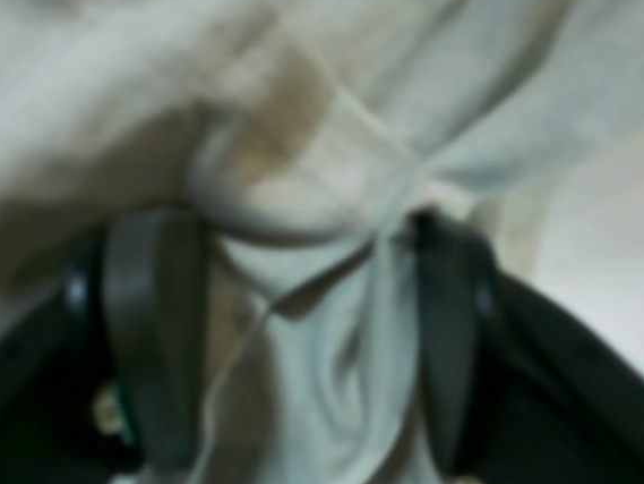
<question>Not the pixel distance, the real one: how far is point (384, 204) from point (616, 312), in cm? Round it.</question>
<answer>7 centimetres</answer>
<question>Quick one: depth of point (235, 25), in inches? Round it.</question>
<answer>4 inches</answer>
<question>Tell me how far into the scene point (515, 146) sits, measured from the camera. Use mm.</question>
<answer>114 millimetres</answer>
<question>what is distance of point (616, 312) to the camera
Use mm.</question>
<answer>147 millimetres</answer>
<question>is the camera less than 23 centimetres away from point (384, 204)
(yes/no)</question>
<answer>yes</answer>
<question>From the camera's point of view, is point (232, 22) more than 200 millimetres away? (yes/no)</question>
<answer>no</answer>
